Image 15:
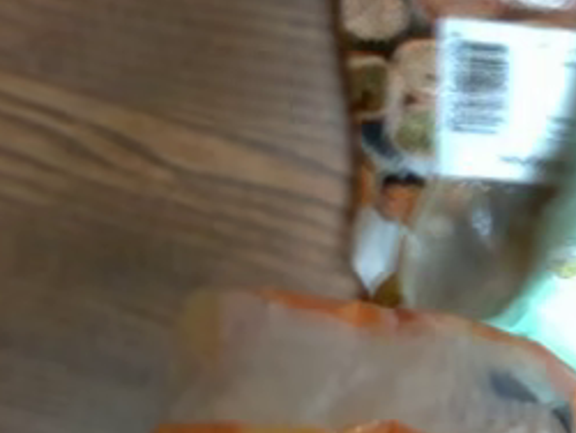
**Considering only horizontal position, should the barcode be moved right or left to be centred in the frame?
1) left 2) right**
1) left

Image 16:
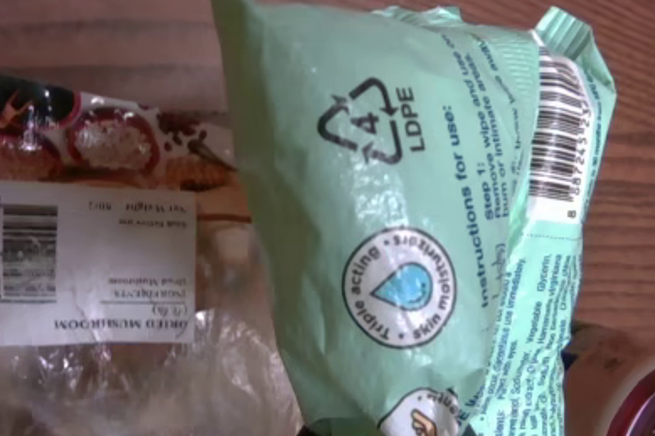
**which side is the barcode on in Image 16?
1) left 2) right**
1) left

